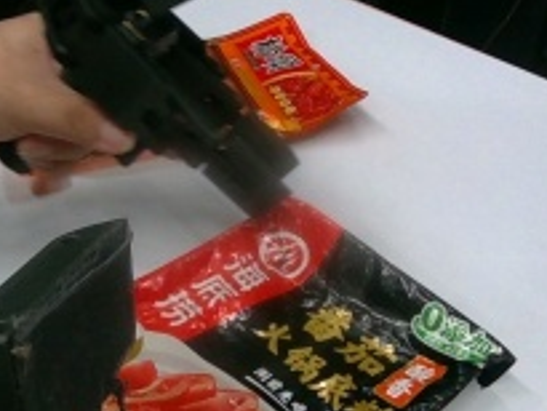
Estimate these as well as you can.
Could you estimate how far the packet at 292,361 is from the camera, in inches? 9.9 in
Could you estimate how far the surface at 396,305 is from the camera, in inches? 10.7 in
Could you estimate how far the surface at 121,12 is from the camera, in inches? 10.2 in
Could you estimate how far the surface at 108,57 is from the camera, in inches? 9.9 in
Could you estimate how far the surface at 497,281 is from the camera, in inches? 12.6 in
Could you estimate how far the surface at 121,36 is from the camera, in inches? 9.8 in
